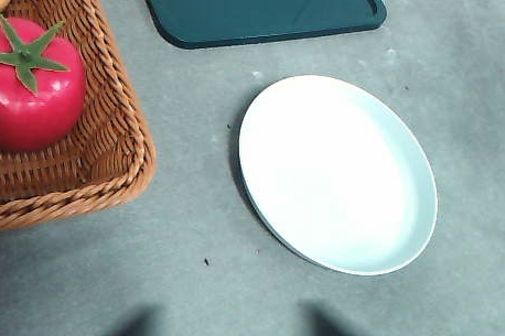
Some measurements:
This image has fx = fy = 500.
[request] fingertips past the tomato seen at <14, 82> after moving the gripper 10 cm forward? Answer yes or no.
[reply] no
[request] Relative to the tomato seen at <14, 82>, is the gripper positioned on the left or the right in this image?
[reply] right
